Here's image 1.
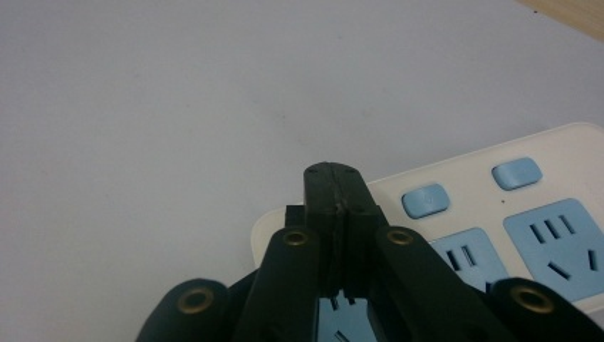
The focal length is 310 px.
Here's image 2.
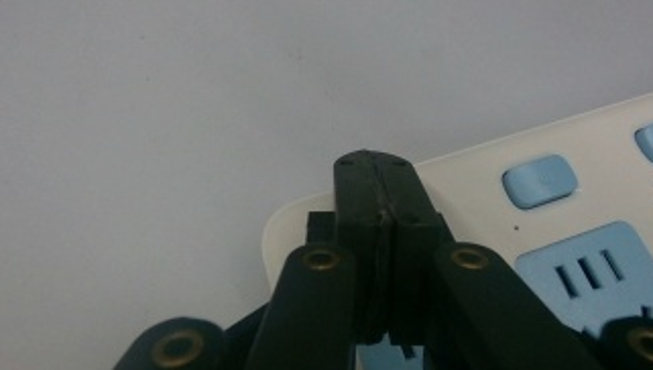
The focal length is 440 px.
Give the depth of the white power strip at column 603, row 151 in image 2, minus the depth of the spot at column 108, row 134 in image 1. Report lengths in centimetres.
-7.0 cm
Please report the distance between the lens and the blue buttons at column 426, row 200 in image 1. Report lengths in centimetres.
Roughly 12.6 cm
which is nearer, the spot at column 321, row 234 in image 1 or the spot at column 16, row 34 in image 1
The spot at column 321, row 234 in image 1
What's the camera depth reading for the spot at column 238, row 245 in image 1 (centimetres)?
Roughly 15.5 cm
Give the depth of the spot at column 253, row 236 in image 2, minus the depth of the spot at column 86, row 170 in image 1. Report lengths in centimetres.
-3.9 cm
